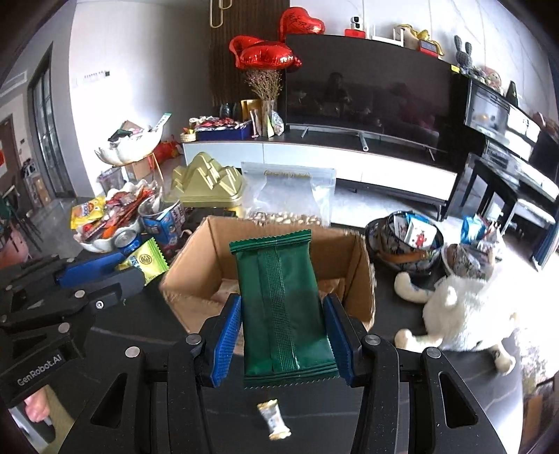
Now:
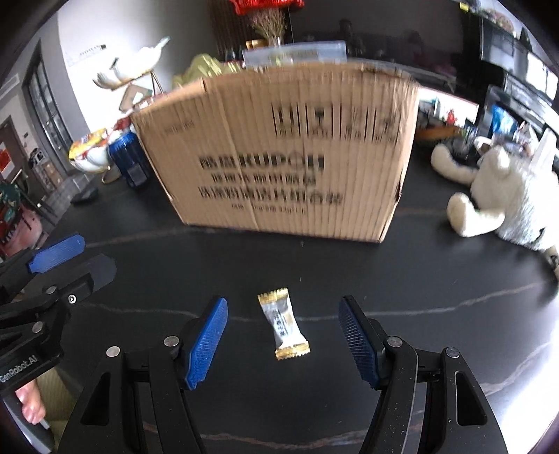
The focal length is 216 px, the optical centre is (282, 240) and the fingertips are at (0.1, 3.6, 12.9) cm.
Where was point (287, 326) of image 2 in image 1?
[276, 422]
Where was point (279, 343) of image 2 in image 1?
[272, 431]
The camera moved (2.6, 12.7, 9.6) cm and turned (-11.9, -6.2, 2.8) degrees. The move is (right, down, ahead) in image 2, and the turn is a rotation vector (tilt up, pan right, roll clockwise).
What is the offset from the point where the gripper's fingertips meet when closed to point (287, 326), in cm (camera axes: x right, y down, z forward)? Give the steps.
Same point in image 1: (276, 422)
Lens distortion: too large to triangulate
Estimated depth ~ 16.0 cm
Right of the camera ~ 0.3 cm
Down from the camera ~ 6.8 cm
From the fingertips = (right, down, depth) - fingertips = (0.3, 6.8, 16.0) - (0.1, 3.6, 12.9) = (0.2, 3.2, 3.1) cm
Between the fingers? no
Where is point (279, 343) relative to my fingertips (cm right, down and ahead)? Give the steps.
Same point in image 1: (272, 431)
Lens distortion: large, but it has little effect on this depth
Corrected for the turn = (272, 431) rotated by (11.9, 6.2, -2.8) degrees = (302, 363)
Parallax in x = 302 - 279 = 23 px
Pixels from centre = 302 - 282 = 20 px
Depth = (focal length * move right - pixels from centre * move ahead) / parallax = (216 * 2.6 - 20 * 9.6) / 23 = (561.6 - 192) / 23 = 369.6 / 23 = 16.1 cm
Right of the camera ~ -0.3 cm
Down from the camera ~ 8.3 cm
From the fingertips = (right, down, depth) - fingertips = (-0.3, 8.3, 16.1) - (0.1, 3.6, 12.9) = (-0.4, 4.7, 3.2) cm
Between the fingers? no
